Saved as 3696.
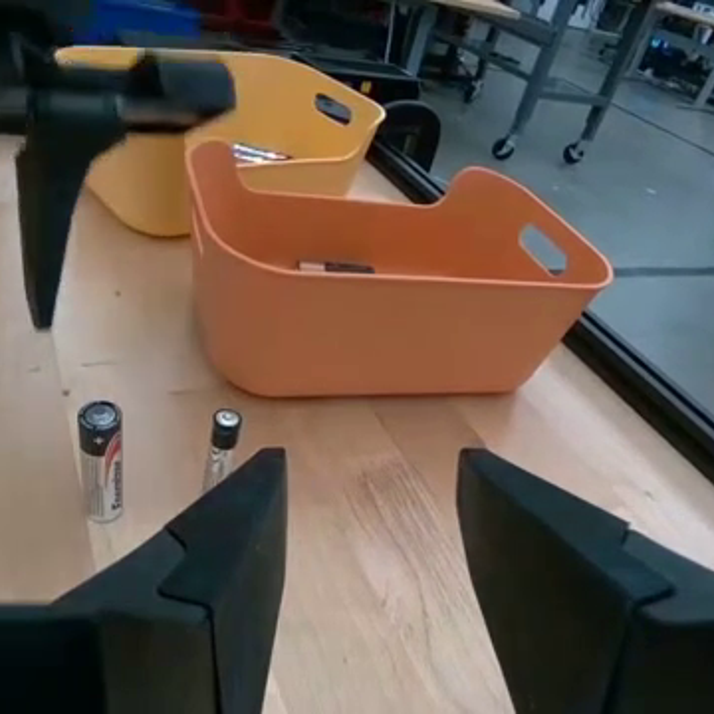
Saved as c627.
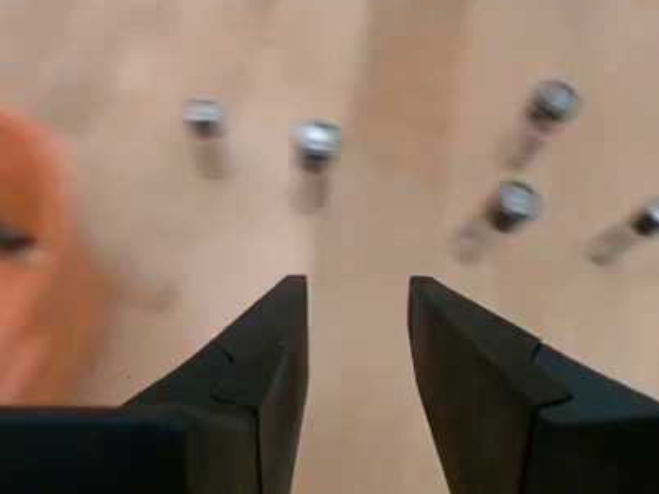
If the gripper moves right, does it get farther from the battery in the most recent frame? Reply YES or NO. NO
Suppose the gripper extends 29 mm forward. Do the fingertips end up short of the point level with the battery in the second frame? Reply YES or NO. YES
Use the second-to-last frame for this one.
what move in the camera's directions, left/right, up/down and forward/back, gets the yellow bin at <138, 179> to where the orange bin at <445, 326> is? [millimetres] 161 mm to the right, then 90 mm down, then 84 mm back
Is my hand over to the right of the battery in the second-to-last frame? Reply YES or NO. YES
